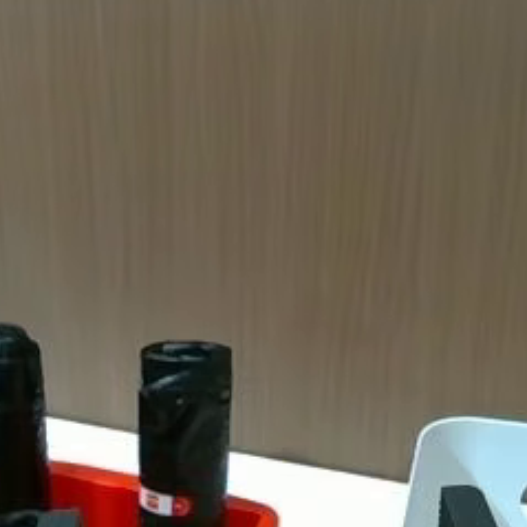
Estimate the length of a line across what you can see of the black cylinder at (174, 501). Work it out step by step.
Actual span ≈ 4.0 cm
Edges: (141, 501), (222, 501)
Span in the image = 222 − 141 = 81 px
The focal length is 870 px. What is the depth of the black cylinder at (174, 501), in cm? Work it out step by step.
Distance from the camera = focal length × actual span ÷ span in the image = 870 × 4.0 ÷ 81 = 43.0 cm
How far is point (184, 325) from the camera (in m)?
0.629
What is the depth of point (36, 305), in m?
0.664
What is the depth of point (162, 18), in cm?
56.5
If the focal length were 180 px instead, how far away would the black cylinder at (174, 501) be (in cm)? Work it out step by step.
Distance from the camera = focal length × actual span ÷ span in the image = 180 × 4.0 ÷ 81 = 8.9 cm
